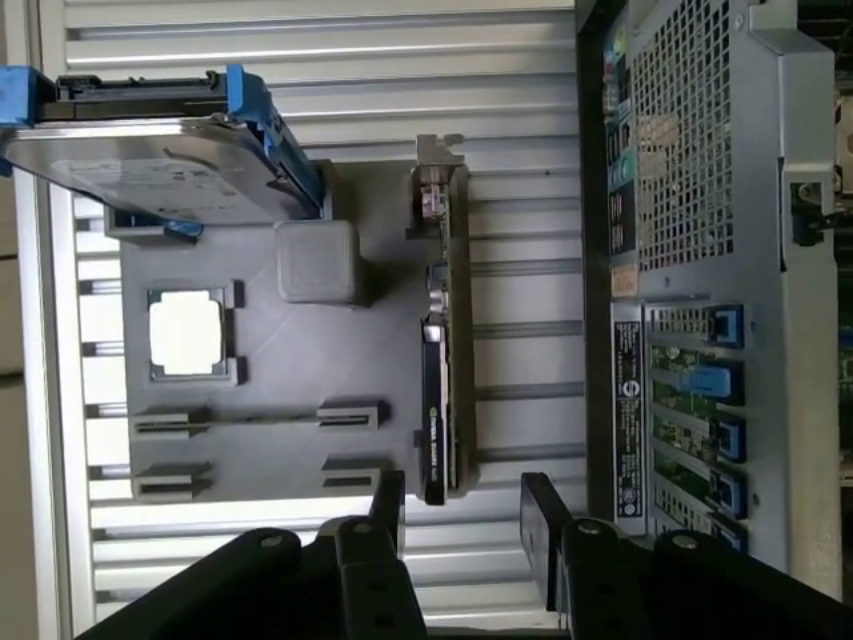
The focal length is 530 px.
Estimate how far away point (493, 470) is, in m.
0.336
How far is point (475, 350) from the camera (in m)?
0.334
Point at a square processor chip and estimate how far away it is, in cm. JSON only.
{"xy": [187, 331], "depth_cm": 31.1}
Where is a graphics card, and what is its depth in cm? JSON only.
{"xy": [440, 360], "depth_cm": 25.3}
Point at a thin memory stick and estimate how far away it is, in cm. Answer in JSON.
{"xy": [253, 422], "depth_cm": 32.5}
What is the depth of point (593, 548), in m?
0.101
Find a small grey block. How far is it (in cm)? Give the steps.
Pixel: (316, 259)
Edge pixels: (316, 221), (321, 303)
Size in the image = √((321 − 316)² + (303 − 221)²) = 82 px
True size ≈ 2.9 cm
Distance from the camera = focal length × true size ÷ size in the image = 530 × 2.9 ÷ 82 = 18.7 cm
